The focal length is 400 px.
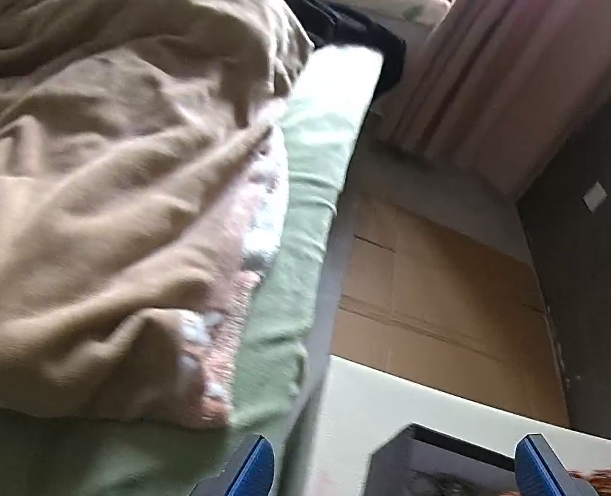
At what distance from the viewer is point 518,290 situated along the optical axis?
117.0 cm

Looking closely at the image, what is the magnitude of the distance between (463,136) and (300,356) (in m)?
1.40

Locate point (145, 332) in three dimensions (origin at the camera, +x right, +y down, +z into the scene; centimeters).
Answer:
(-9.5, 4.4, 21.6)

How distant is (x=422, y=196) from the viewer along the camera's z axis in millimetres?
1396

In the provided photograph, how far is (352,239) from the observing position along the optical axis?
3.651 feet

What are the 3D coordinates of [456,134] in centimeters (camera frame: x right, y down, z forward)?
(56.5, -46.8, 144.5)

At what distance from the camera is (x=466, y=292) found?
3.544 feet

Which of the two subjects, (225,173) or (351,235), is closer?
(225,173)

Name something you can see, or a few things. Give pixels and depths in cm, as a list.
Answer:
- tan blanket [66,176]: 24.6 cm

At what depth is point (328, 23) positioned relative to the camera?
87.1 cm

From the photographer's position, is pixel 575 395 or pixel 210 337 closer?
pixel 210 337

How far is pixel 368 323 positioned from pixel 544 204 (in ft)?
3.25

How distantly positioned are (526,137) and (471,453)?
148.5cm

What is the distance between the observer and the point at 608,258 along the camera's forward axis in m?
0.93

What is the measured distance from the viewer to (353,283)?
991mm

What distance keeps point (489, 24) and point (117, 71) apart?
4.122 feet

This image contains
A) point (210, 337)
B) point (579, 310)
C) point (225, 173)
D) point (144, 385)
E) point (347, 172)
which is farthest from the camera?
point (347, 172)

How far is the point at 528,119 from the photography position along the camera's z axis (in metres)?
1.30
